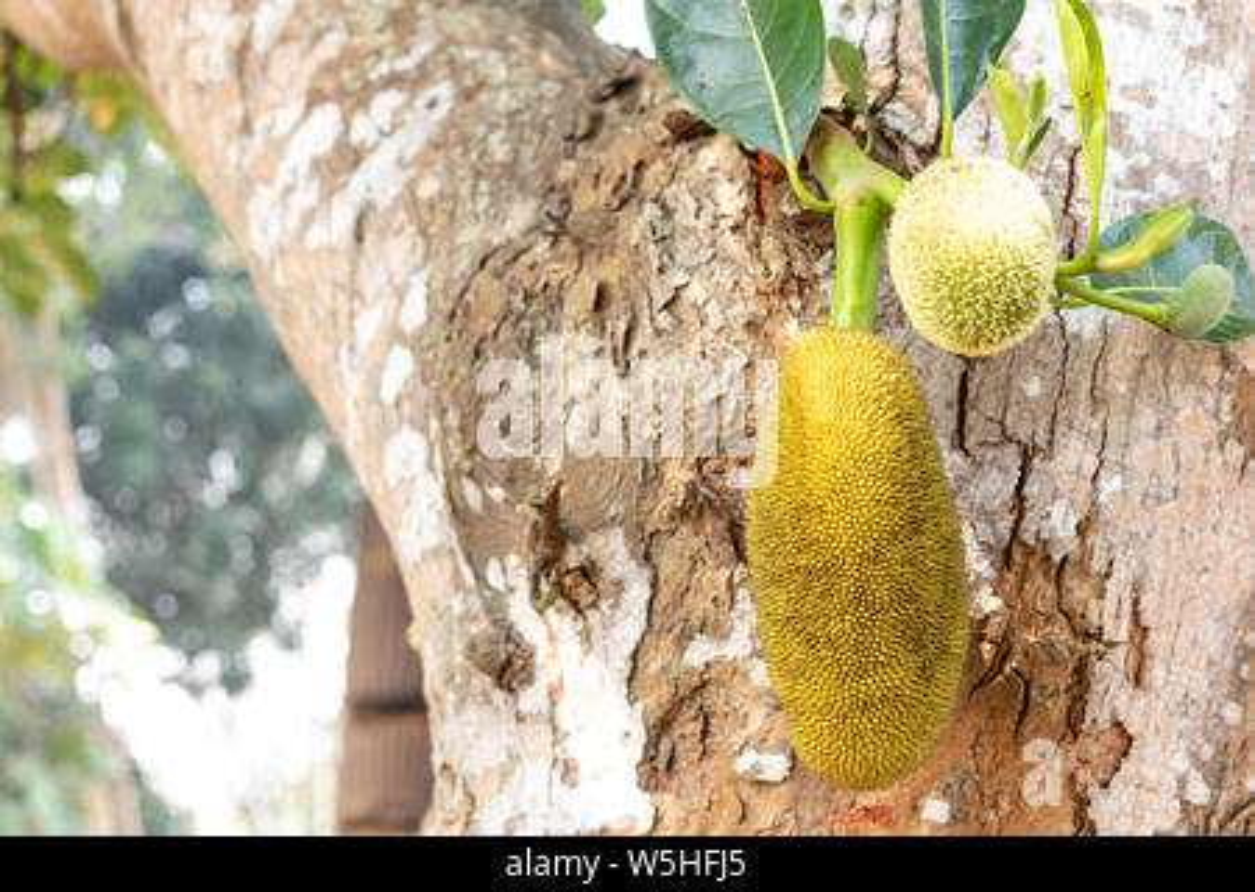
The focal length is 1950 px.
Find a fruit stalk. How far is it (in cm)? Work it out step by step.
Location: (857, 263)
Endpoints: (854, 330), (863, 199)
Span in the image = sqrt((863 - 854)^2 + (330 - 199)^2) = 131 px
True span: about 5.2 cm
Depth = focal length * true span / span in the image = 1950 * 5.2 / 131 = 77.4 cm
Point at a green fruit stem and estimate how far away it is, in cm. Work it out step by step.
Location: (1114, 302)
Endpoints: (1055, 282), (1167, 319)
Span in the image = sqrt((1167 - 1055)^2 + (319 - 282)^2) = 118 px
True span: about 4.5 cm
Depth = focal length * true span / span in the image = 1950 * 4.5 / 118 = 74.4 cm
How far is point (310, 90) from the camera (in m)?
1.100
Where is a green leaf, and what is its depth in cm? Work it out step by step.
Location: (852, 76)
Endpoints: (838, 37), (871, 140)
Span in the image = sqrt((871 - 838)^2 + (140 - 37)^2) = 108 px
True span: about 4.4 cm
Depth = focal length * true span / span in the image = 1950 * 4.4 / 108 = 79.4 cm
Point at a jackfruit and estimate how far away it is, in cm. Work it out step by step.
Location: (857, 558)
Endpoints: (835, 330), (874, 787)
Span in the image = sqrt((874 - 835)^2 + (787 - 330)^2) = 459 px
True span: about 16.6 cm
Depth = focal length * true span / span in the image = 1950 * 16.6 / 459 = 70.5 cm
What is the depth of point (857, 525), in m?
0.696
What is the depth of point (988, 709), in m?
0.803
